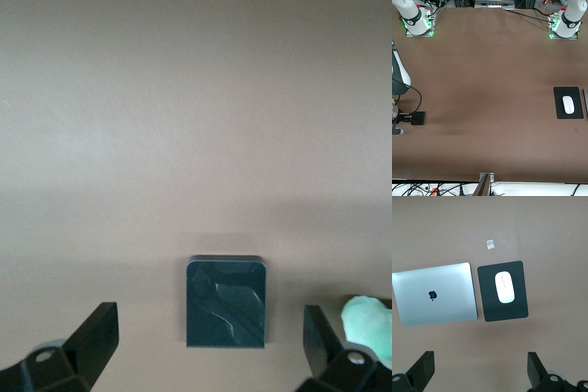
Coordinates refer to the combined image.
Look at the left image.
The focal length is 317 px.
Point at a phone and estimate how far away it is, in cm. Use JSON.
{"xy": [226, 301], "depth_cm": 29.1}
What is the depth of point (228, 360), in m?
0.308
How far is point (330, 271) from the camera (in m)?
0.300
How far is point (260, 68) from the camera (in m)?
0.285
